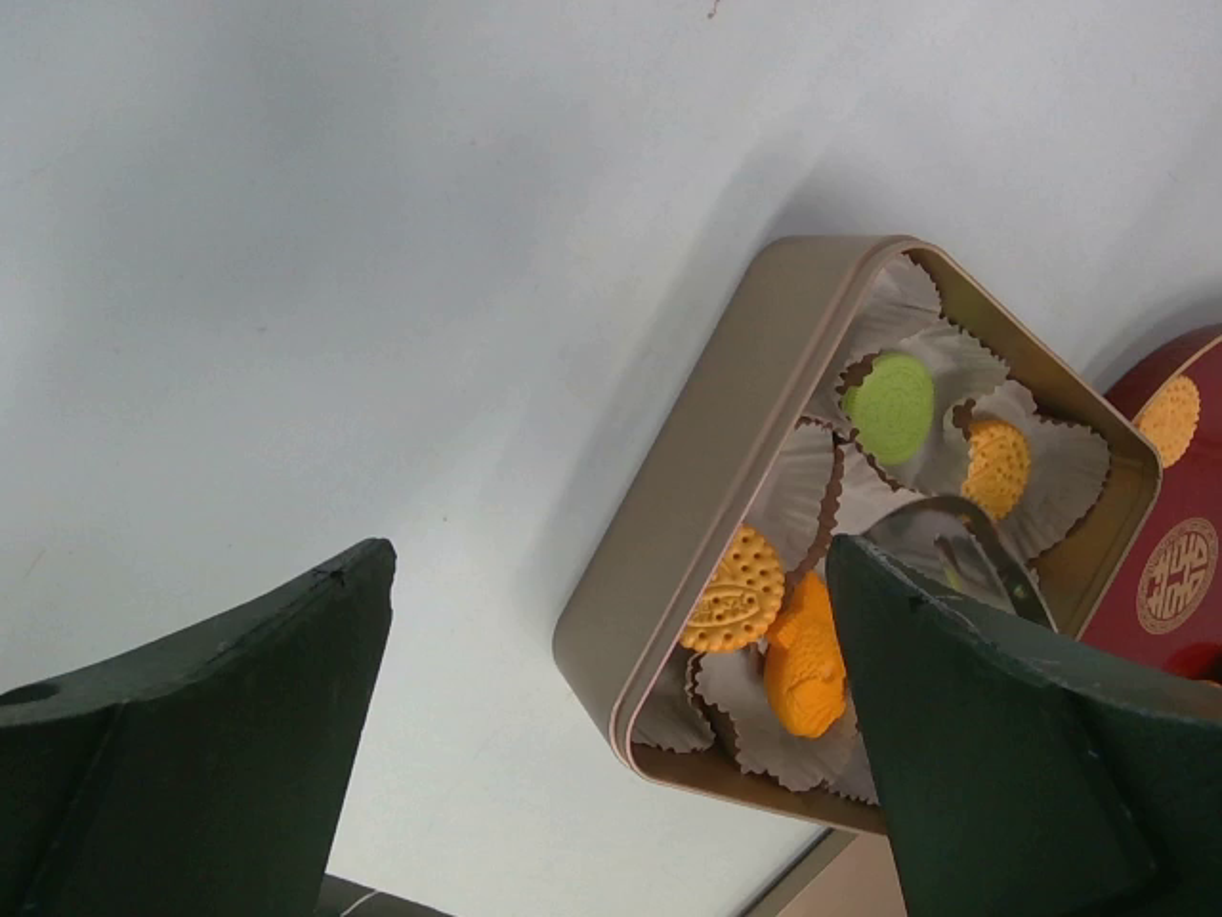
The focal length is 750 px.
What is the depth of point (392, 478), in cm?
22.6
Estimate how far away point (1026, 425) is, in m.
0.31
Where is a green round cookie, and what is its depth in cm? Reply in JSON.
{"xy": [888, 409], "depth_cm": 28.5}
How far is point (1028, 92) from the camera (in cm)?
28.7
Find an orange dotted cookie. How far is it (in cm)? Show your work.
Pixel: (739, 600)
Edge pixels: (714, 651), (770, 545)
Span in pixels = √((770 − 714)² + (651 − 545)²) = 120 px
True span ≈ 4.2 cm
Distance from the camera = focal length × true span / span in pixels = 750 × 4.2 / 120 = 26.2 cm
